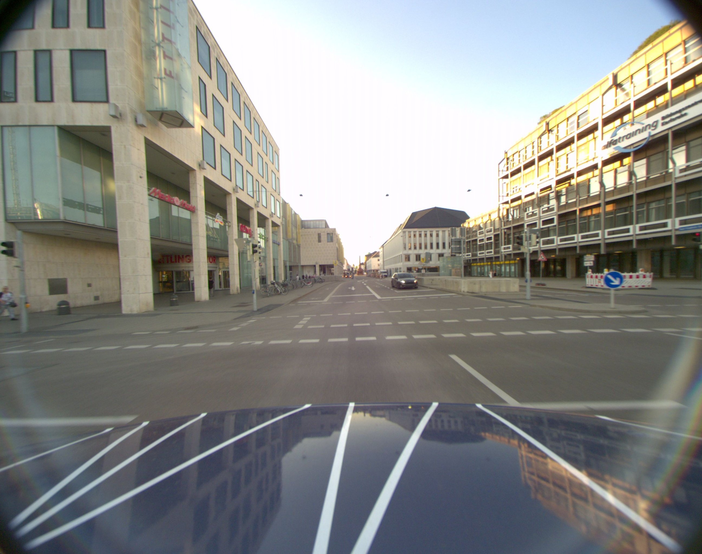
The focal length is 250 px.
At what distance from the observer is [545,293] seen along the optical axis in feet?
52.4

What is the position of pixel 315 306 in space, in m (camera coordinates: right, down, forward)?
(-2.07, 1.53, 13.94)

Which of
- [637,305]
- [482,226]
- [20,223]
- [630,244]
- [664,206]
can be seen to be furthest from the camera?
[482,226]

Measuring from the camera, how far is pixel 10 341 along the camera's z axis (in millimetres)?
7895

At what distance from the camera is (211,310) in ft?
43.0

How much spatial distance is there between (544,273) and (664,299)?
31567 millimetres

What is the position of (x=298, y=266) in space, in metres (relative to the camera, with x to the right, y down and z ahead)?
(-15.42, -3.71, 70.93)

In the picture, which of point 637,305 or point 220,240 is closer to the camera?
point 637,305

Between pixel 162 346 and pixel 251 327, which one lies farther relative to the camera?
pixel 251 327

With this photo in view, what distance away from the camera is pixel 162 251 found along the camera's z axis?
23.2 metres

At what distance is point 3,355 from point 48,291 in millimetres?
10634

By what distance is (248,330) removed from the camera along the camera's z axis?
838 cm

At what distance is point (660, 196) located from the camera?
20.9 meters

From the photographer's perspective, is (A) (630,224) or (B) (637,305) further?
(A) (630,224)

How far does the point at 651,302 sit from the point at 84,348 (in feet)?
70.2

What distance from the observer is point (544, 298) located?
43.0 ft

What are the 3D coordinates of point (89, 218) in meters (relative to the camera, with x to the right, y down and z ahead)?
(-14.06, -3.30, 13.19)

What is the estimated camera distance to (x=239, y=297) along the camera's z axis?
68.1 feet

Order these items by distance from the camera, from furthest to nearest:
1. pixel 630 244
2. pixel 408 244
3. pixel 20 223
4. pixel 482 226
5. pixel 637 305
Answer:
pixel 408 244 > pixel 482 226 > pixel 630 244 > pixel 20 223 > pixel 637 305

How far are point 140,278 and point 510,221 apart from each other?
4515 centimetres

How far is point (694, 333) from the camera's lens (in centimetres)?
589

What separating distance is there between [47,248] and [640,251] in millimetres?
47016

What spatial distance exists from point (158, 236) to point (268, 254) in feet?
49.0
